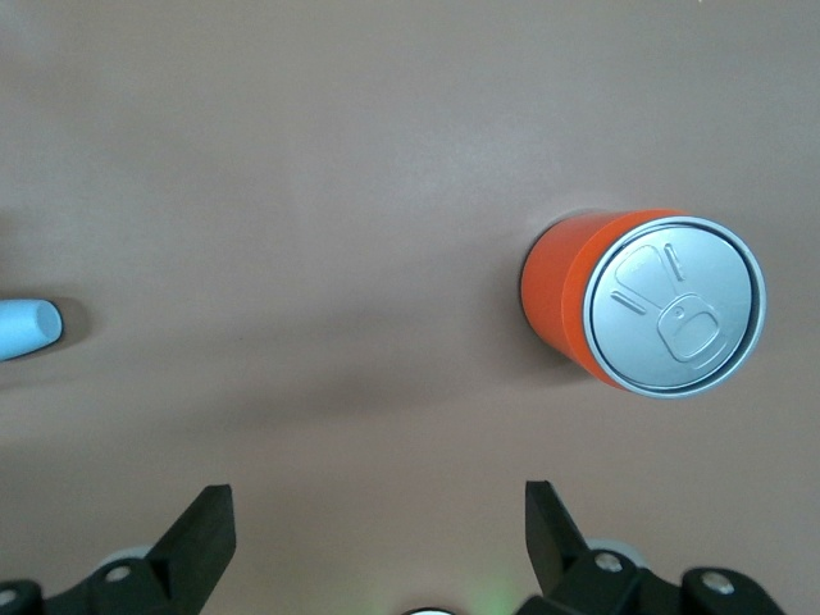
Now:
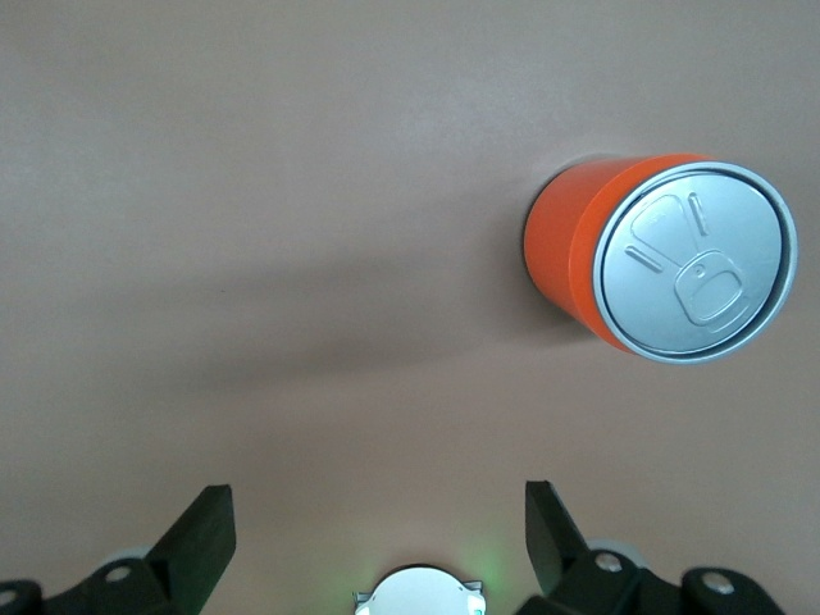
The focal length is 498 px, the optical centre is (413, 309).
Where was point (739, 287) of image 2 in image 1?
[716, 326]
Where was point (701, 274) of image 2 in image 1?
[681, 316]
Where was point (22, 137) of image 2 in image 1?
[64, 201]
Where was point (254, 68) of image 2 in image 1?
[274, 138]
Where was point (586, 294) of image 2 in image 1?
[578, 335]
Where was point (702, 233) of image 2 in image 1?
[679, 279]
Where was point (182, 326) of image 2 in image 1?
[202, 371]
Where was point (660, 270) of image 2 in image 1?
[643, 313]
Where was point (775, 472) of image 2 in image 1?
[775, 508]
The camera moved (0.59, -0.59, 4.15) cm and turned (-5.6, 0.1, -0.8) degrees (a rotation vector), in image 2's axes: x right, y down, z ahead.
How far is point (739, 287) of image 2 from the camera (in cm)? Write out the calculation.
Match in image 1: (716, 326)
Lens distortion: small
With the camera's turn undone = (716, 326) rotated by (5.6, -0.1, 0.8) degrees = (715, 282)
Disparity in x = 715 - 739 = -24 px
Pixels from centre = 715 - 413 = 302 px
Depth = (focal length * move right - pixels from centre * move ahead) / disparity = (498 * 0.59 - 302 * 4.15) / (-24) = (293.82 - 1253.3) / (-24) = -959.48 / (-24) = 40.0 cm
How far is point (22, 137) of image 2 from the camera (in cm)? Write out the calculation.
Match in image 1: (64, 201)
Lens distortion: small
With the camera's turn undone = (64, 201) rotated by (5.6, -0.1, 0.8) degrees = (55, 144)
Disparity in x = 55 - 22 = 33 px
Pixels from centre = 55 - 413 = -358 px
Depth = (focal length * move right - pixels from centre * move ahead) / disparity = (498 * 0.59 - (-358) * 4.15) / 33 = (293.82 - (-1485.7)) / 33 = 1779.52 / 33 = 53.9 cm
